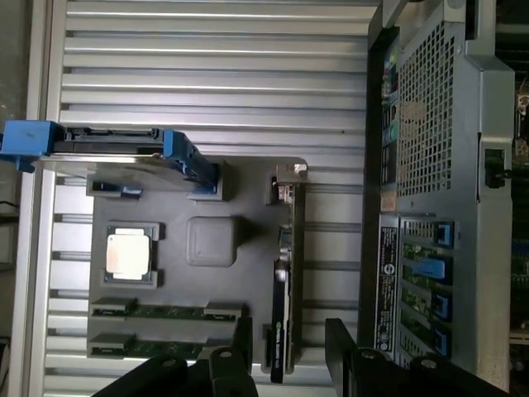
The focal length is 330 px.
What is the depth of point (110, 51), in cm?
35.1
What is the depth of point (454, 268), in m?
0.179
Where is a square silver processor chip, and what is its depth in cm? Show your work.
Location: (127, 250)
Opposite edges: (127, 279), (128, 234)
Apparent span = √((128 - 127)² + (279 - 234)²) = 45 px
Real span ≈ 4.4 cm
Depth = focal length · real span / apparent span = 330 · 4.4 / 45 = 32.3 cm
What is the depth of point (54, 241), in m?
0.341
